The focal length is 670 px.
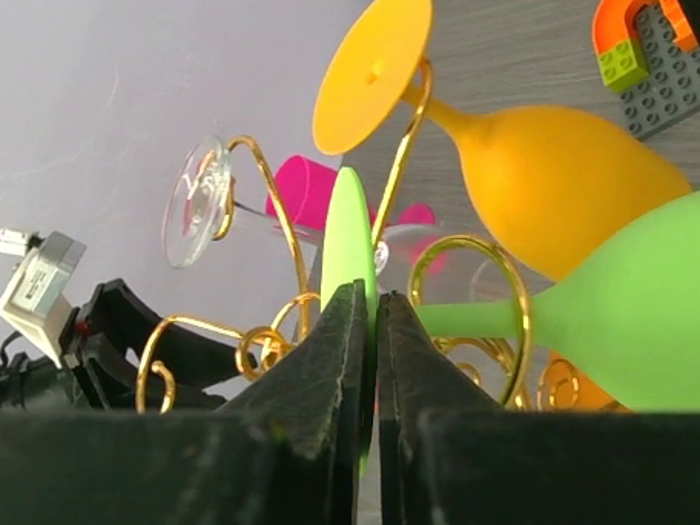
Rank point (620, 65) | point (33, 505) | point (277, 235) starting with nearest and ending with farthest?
point (33, 505), point (620, 65), point (277, 235)

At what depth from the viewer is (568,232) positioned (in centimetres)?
28.1

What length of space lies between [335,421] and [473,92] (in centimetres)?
68.7

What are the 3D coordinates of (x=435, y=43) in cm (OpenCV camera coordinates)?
(10.6, -27.1, 80.3)

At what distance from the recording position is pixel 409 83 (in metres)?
0.228

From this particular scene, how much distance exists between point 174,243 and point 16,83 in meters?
0.552

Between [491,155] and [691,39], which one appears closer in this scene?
[491,155]

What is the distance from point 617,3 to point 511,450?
1.997 ft

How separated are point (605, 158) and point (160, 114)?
2.250ft

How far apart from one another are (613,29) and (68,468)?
23.77 inches

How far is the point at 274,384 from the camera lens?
0.300 feet

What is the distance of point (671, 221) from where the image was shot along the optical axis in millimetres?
164

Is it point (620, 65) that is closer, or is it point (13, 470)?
point (13, 470)

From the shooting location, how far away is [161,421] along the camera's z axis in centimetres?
3.5

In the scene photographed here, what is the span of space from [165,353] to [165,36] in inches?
19.87

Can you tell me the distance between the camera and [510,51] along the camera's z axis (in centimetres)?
68.7

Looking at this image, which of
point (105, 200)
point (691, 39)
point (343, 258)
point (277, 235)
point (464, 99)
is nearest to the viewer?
point (343, 258)

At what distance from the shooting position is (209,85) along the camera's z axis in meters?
0.881

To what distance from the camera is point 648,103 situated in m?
0.524

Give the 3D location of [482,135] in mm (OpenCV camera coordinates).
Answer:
(57, -54, 278)

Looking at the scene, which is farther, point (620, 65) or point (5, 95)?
point (5, 95)

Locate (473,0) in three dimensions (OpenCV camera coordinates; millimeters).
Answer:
(146, -308, 758)

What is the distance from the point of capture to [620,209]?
28.2 centimetres
